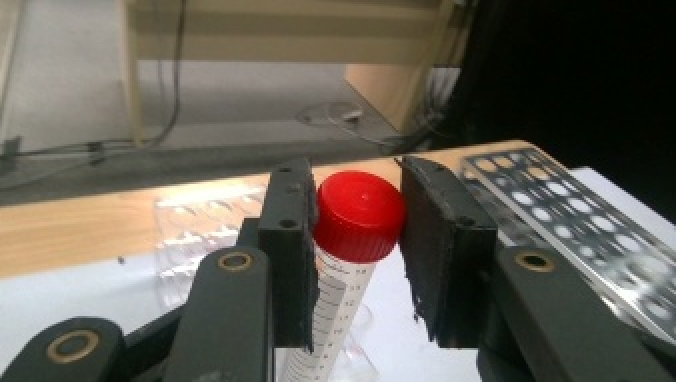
* **depth reading for the tube located at <343, 269>:** 10.9 cm
* **depth reading for the surface at <297, 223>:** 7.8 cm
* **depth reading for the surface at <47, 249>:** 33.2 cm
* **depth reading for the surface at <103, 239>:** 35.2 cm
* **depth reading for the surface at <223, 13>:** 137.1 cm
* **depth reading for the surface at <495, 325>:** 7.5 cm
